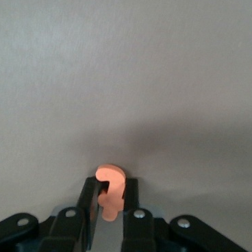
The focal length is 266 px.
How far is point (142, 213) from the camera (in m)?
0.117
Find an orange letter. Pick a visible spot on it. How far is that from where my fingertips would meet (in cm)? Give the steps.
Where the fingertips would meet: pixel (113, 195), depth ≈ 16.4 cm
Orange letter: pixel (111, 190), depth ≈ 14.9 cm
Ahead = object depth − fingertip depth = 14.9 − 16.4 = -1.5 cm
Right of the fingertips ≈ 0.0 cm
Down from the fingertips ≈ -0.8 cm
Total distance = √(ahead² + right² + down²) = √((-1.5)² + 0.0² + (-0.8)²) = 1.7 cm
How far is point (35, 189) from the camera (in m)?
0.165
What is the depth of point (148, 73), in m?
0.162
